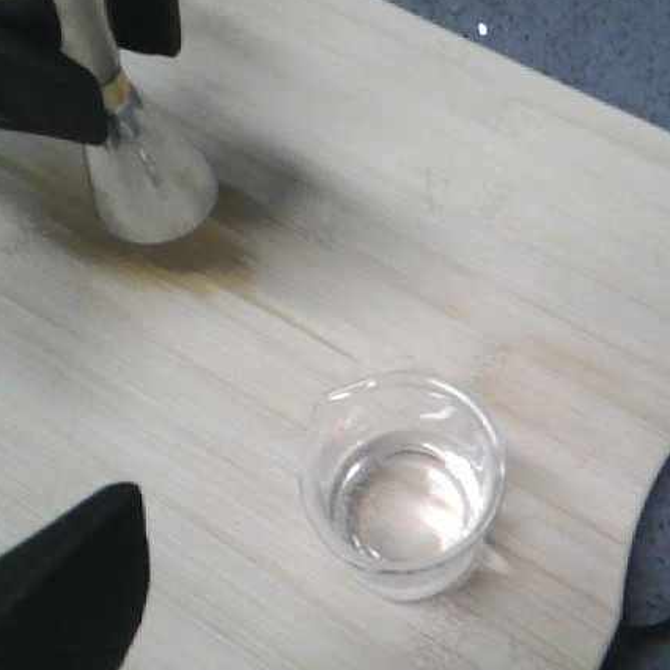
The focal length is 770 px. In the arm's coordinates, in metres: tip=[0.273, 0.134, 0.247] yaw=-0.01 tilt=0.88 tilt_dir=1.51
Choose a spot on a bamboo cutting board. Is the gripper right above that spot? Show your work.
Bamboo cutting board: at (436, 209)
Where the gripper would land: (432, 646)
Error right in the picture ≈ 0.004 m
Error up in the picture ≈ 0.151 m
Picture right, in the arm's axes = (cos(yaw), sin(yaw)) = (cos(-0.01), sin(-0.01)) = (1.000, -0.010)
Picture up, in the arm's axes = (-sin(yaw), cos(yaw)) = (0.010, 1.000)
Move = error right * picture right + error up * picture up = 0.004 * (1.000, -0.010) + 0.151 * (0.010, 1.000) = (0.006, 0.151) m
Target = tip + move = (0.273, 0.134) + (0.006, 0.151) = (0.279, 0.285) m
Distance to move = sqrt(0.006^2 + 0.151^2) = 0.151 m
Lined up (within 0.02 m)? 0.151 >= 0.02, so no
